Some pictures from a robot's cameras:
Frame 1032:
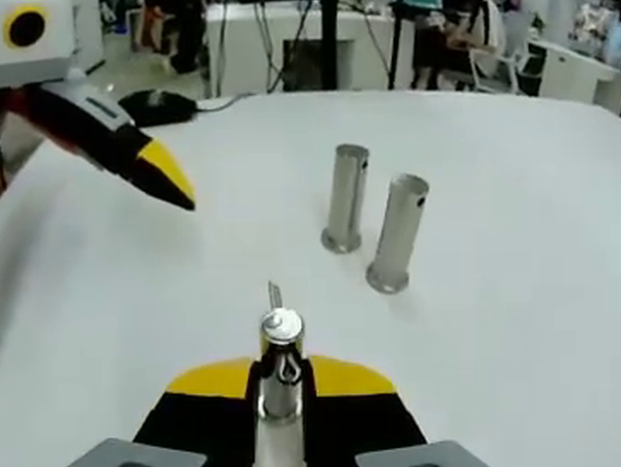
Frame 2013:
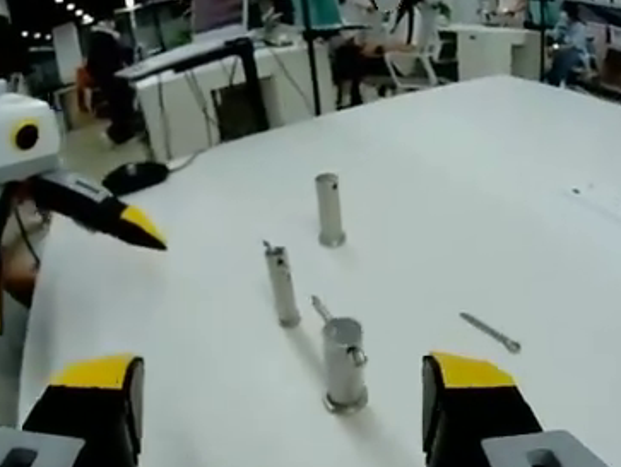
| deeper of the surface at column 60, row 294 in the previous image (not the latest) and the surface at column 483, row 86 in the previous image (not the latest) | the surface at column 483, row 86 in the previous image (not the latest) |
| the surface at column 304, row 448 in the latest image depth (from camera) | 177 mm |
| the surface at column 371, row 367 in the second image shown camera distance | 221 mm |
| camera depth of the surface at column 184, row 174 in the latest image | 525 mm |
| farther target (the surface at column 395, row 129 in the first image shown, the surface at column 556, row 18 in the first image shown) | the surface at column 556, row 18 in the first image shown |
